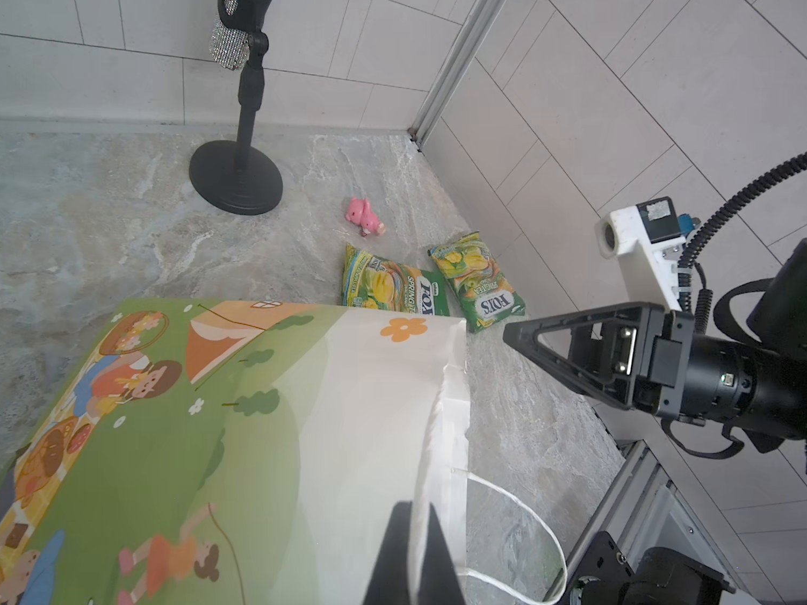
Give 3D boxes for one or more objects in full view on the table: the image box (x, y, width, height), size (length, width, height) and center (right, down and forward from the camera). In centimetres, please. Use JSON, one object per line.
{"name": "pink toy", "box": [345, 197, 41, 39], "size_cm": [6.3, 2.9, 2.0], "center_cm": [-6.1, -11.8, 56.7]}

